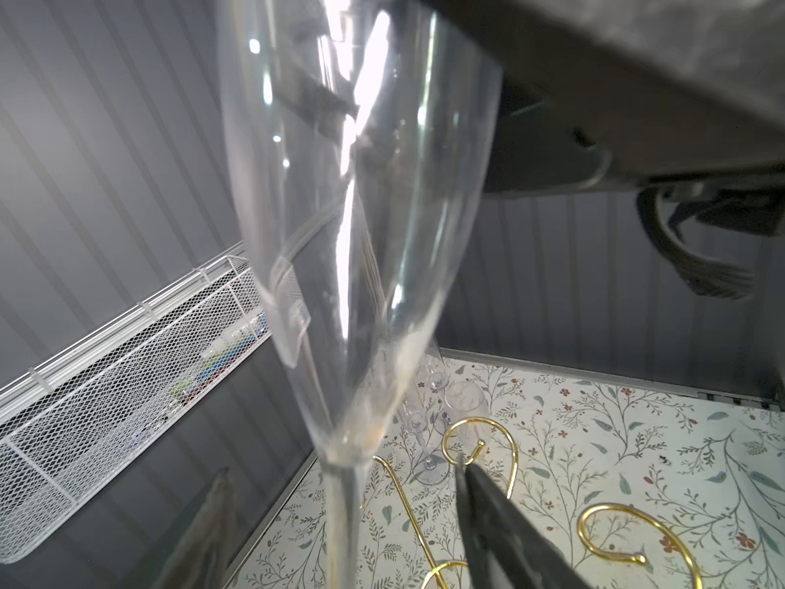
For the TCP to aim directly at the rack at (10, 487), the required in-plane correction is thirty-two centimetres to the left and twenty-one centimetres down.
